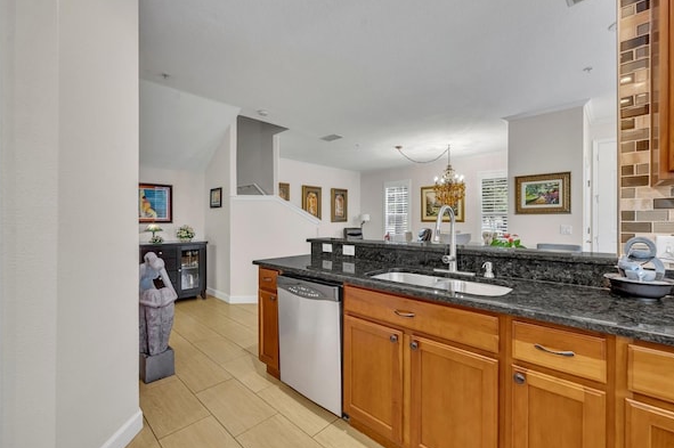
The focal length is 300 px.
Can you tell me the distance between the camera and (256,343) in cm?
305

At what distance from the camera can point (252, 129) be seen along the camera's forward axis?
526 centimetres

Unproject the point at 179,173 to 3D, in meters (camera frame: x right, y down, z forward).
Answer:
(-2.54, -0.81, 4.87)

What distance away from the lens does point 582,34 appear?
2427 millimetres

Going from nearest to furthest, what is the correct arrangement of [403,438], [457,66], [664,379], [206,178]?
[664,379], [403,438], [457,66], [206,178]

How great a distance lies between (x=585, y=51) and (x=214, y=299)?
525 centimetres

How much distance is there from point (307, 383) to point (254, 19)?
2594 mm

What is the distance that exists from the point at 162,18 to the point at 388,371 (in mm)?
2832

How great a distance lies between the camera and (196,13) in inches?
84.4

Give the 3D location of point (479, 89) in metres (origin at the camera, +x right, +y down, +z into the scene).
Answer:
(1.61, -1.53, 3.43)

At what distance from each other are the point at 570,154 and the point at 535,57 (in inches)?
70.5

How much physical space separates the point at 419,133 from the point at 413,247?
11.8ft

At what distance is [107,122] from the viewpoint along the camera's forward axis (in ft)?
5.19

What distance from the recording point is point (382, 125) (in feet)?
15.6

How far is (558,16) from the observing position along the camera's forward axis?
2202mm

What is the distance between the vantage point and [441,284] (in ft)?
6.20

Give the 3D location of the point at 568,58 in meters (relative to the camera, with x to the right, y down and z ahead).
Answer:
(2.13, -1.52, 2.78)

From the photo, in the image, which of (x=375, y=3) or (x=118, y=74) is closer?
(x=118, y=74)

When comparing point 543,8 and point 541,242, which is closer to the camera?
point 543,8

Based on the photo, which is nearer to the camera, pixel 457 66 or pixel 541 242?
pixel 457 66

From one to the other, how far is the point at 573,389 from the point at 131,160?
2329 mm

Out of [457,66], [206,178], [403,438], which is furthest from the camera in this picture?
[206,178]

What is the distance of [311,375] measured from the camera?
1.96 m
